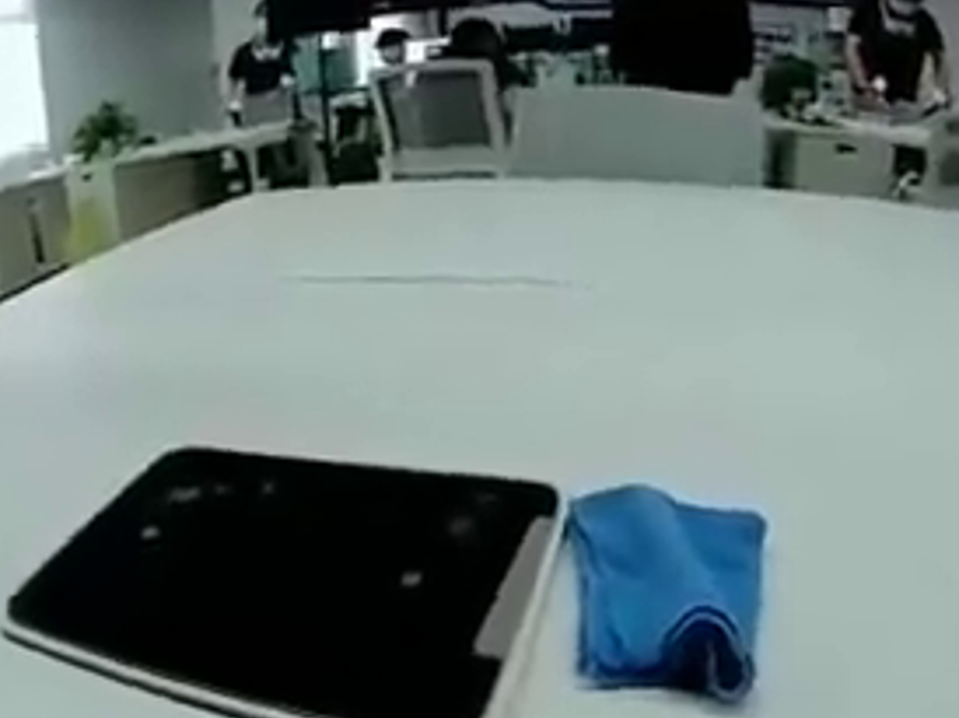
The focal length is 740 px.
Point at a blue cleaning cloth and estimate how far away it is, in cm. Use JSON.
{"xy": [666, 569], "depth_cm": 25.0}
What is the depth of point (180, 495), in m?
0.356
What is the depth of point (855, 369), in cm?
46.0
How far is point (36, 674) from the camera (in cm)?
24.6
